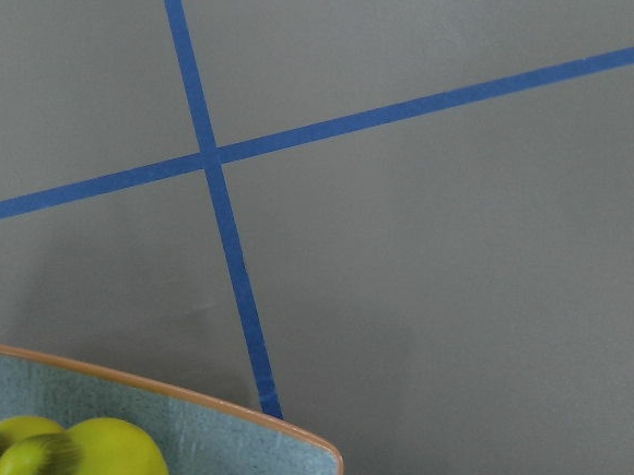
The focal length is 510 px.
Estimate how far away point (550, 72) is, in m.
0.306
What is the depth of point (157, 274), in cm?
28.9
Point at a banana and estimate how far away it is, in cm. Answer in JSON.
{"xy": [103, 444], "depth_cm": 19.1}
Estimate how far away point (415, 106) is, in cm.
30.3
